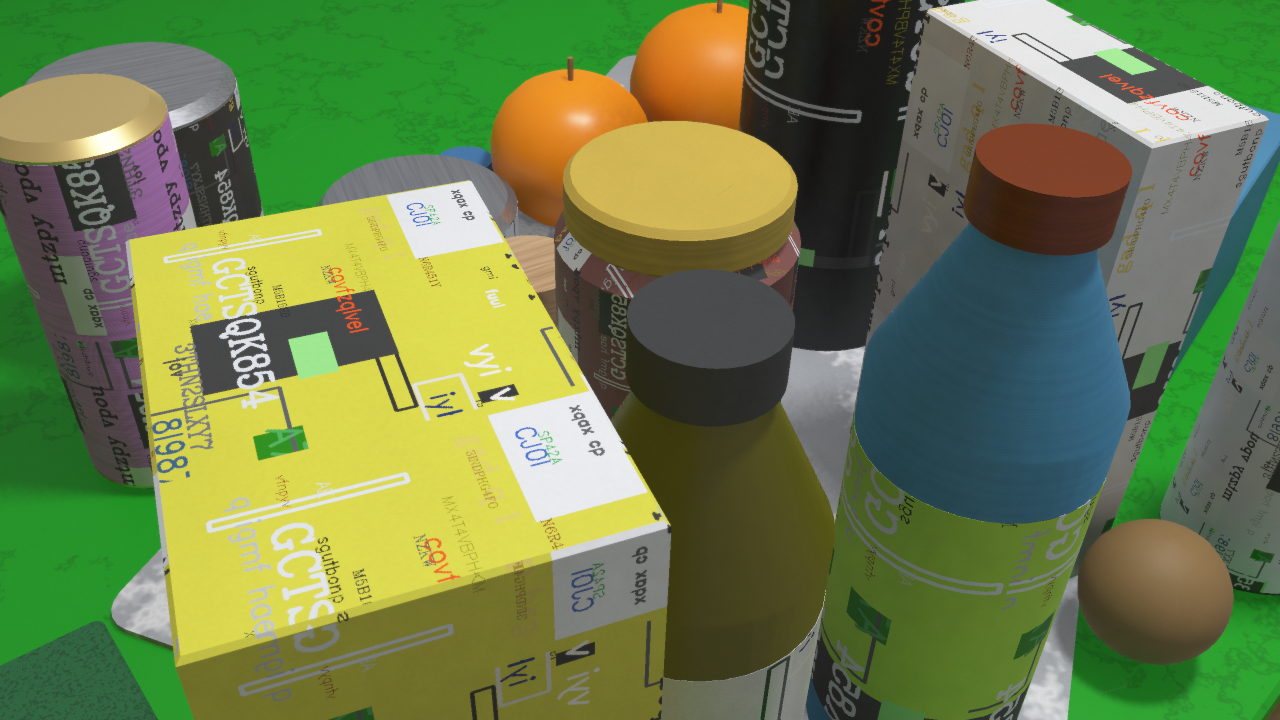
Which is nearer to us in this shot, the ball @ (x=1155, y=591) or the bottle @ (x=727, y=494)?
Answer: The bottle.
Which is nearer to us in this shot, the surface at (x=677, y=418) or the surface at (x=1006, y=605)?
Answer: The surface at (x=677, y=418).
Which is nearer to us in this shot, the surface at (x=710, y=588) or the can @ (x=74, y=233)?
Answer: The surface at (x=710, y=588).
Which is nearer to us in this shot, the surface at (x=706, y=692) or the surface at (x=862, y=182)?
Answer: The surface at (x=706, y=692).
